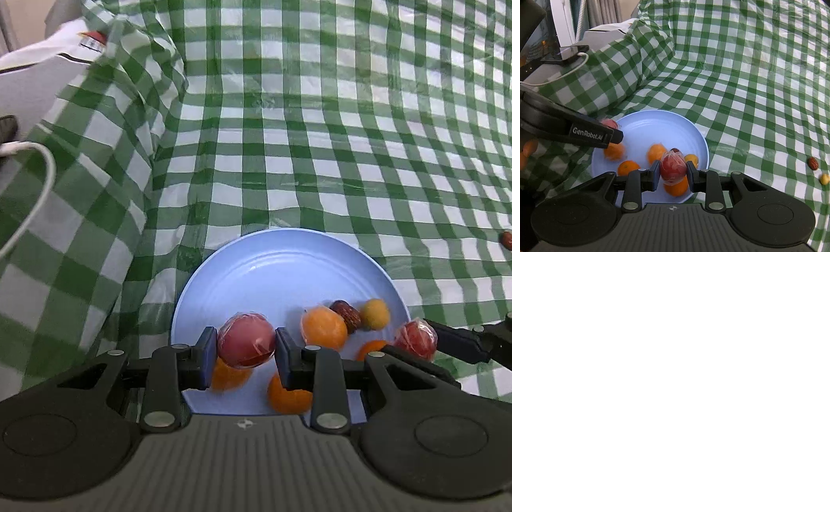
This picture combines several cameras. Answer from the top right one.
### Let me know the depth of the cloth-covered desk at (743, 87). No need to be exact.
381 mm.

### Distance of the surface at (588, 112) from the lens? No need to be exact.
249 mm.

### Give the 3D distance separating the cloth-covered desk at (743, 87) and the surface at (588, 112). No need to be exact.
405 mm.

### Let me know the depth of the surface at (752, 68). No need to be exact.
389 mm.

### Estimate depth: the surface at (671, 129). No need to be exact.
280 mm.

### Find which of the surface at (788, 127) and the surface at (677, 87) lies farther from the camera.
The surface at (677, 87).

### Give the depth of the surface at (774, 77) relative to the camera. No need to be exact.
363 mm.

